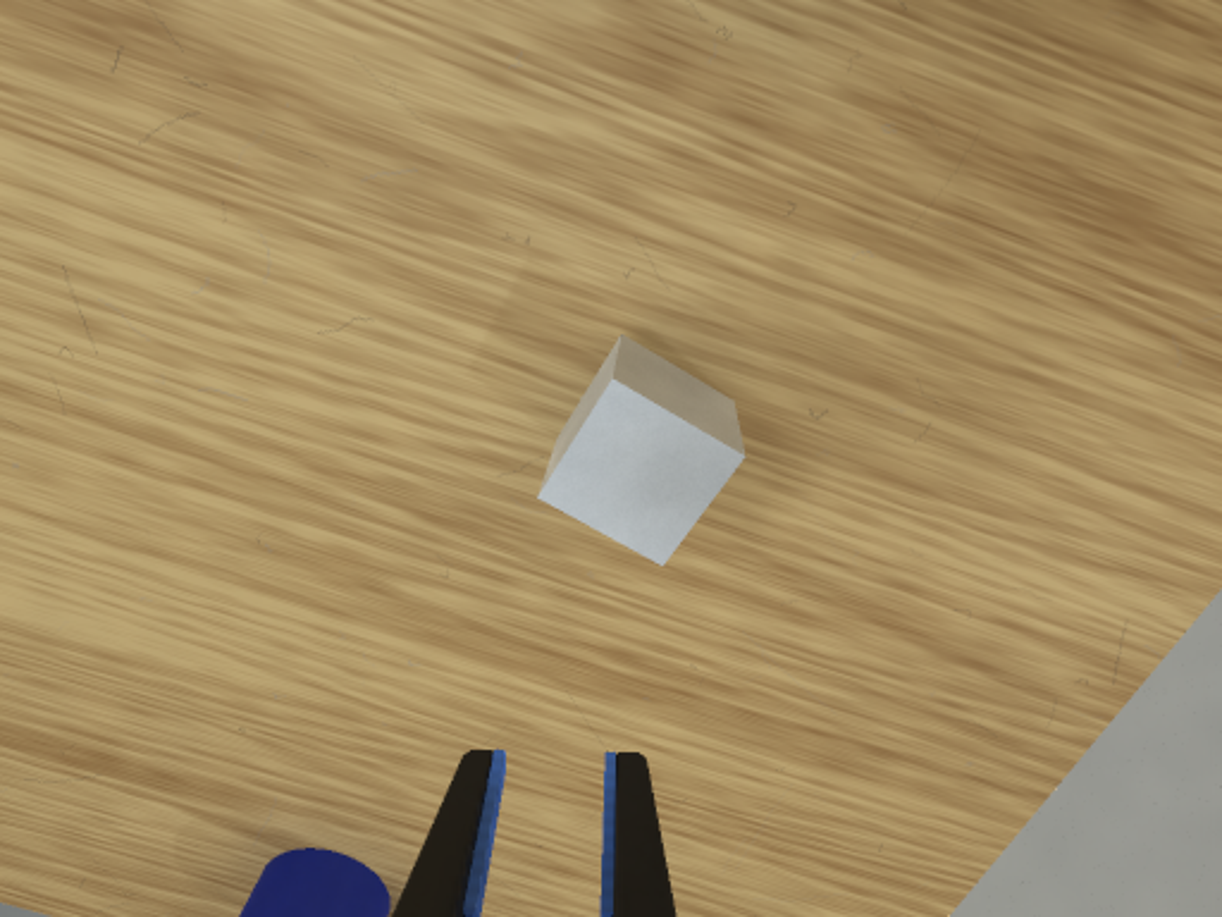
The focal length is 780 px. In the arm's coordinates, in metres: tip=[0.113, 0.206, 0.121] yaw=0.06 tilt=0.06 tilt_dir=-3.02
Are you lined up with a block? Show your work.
Block: at (643, 452)
Where the gripper would land: (601, 497)
Error right in the image ≈ 0.011 m
Error up in the image ≈ 0.014 m
Image right, in the arm's axes = (cos(yaw), sin(yaw)) = (cos(0.06), sin(0.06)) = (0.998, 0.060)
Image up, in the arm's axes = (-sin(yaw), cos(yaw)) = (-0.060, 0.998)
Move = error right · image right + error up · image up = 0.011 · (0.998, 0.060) + 0.014 · (-0.060, 0.998) = (0.010, 0.015) m
New position = tip + move = (0.113, 0.206) + (0.010, 0.015) = (0.123, 0.221) m
Distance to move = √(0.010² + 0.015²) = 0.018 m
Lined up (within 0.02 m)? 0.018 < 0.02, so yes
